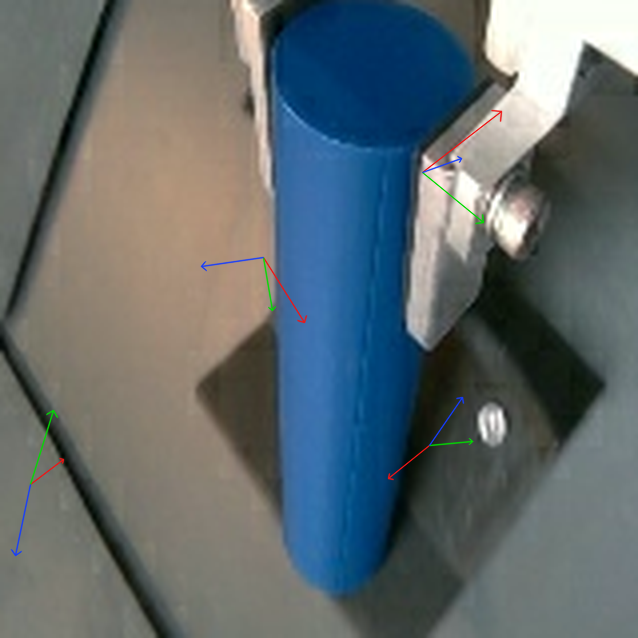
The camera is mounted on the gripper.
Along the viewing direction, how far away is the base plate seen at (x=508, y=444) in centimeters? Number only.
22.3
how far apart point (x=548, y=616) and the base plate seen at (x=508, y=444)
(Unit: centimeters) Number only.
5.1
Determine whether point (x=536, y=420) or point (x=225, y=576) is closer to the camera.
point (x=536, y=420)
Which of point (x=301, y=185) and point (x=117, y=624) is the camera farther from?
point (x=117, y=624)
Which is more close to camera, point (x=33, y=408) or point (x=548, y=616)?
point (x=548, y=616)
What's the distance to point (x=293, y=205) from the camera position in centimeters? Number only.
13.5
